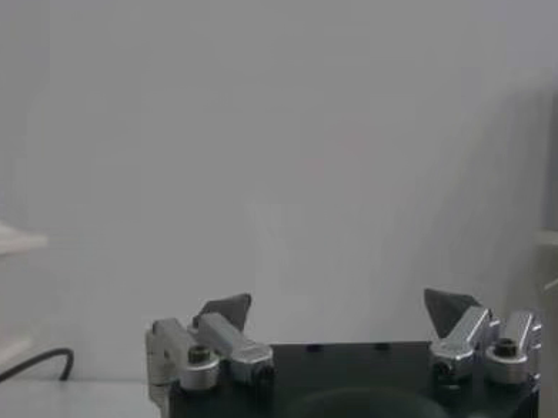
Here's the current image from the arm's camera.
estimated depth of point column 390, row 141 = 23.7 in.
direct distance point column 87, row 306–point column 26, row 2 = 13.9 in.
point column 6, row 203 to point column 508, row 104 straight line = 25.3 in.
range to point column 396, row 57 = 23.8 in.
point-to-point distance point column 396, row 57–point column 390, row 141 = 4.4 in.
